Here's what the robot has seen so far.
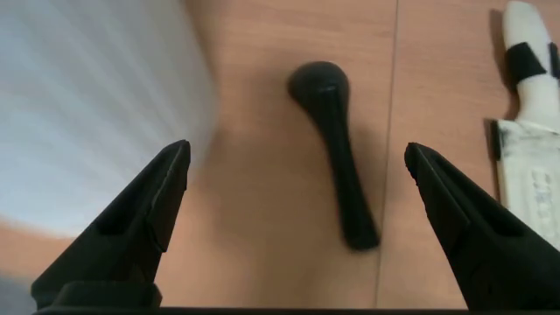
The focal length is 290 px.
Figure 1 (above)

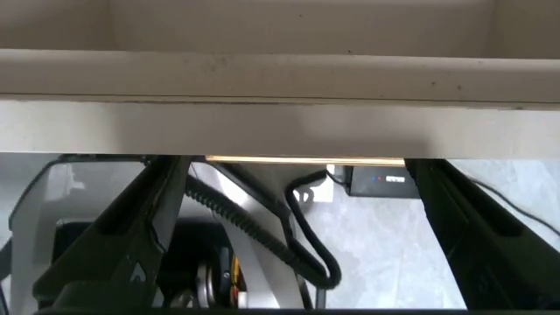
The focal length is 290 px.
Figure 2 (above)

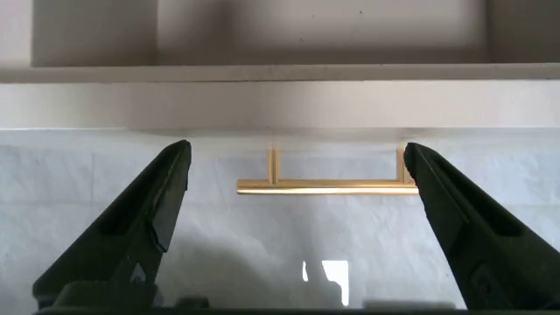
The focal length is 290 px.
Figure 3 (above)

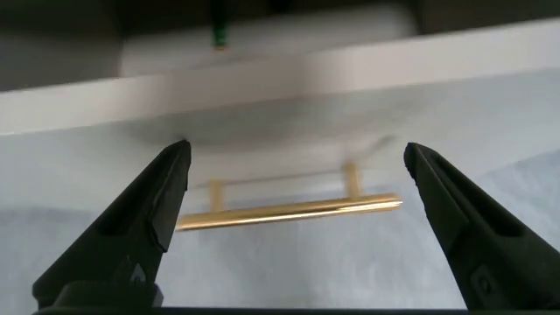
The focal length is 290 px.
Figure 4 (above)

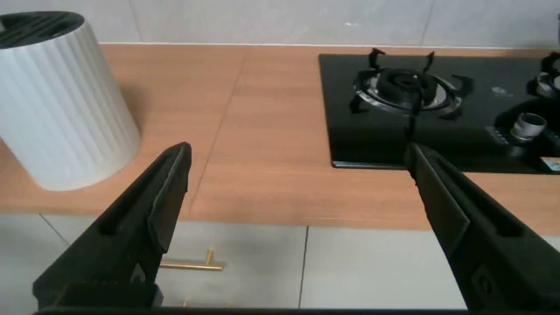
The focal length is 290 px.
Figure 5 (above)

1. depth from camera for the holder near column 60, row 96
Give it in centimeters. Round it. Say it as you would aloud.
Thirty-three centimetres.
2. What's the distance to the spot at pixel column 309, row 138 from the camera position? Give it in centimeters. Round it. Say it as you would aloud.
Fifty centimetres.
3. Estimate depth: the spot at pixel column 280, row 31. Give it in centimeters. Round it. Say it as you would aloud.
Eighty-one centimetres.
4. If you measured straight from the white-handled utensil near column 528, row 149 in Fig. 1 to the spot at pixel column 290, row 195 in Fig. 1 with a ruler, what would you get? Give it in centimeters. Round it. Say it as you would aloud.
Nineteen centimetres.
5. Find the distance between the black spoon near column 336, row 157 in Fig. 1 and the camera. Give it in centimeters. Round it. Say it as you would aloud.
Twenty-three centimetres.
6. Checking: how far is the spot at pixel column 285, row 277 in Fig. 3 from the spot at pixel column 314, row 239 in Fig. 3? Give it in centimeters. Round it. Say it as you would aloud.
Twelve centimetres.
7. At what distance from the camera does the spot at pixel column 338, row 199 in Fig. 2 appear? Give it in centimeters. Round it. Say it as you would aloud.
Seventy-six centimetres.
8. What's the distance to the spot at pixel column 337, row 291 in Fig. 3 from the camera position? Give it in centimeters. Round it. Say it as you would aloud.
Sixty-nine centimetres.
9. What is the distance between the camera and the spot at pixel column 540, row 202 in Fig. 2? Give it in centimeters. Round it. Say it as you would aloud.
Seventy-two centimetres.
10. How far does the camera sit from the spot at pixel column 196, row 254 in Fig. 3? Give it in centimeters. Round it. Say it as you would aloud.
Sixty-eight centimetres.
